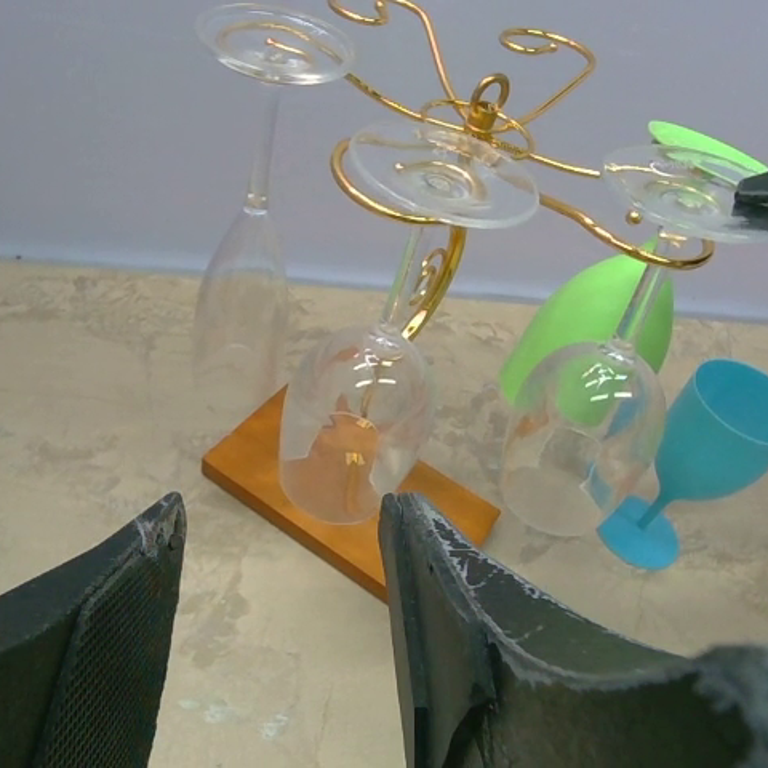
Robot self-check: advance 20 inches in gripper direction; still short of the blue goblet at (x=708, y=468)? no
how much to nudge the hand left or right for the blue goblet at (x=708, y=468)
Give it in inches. 10.6 inches to the right
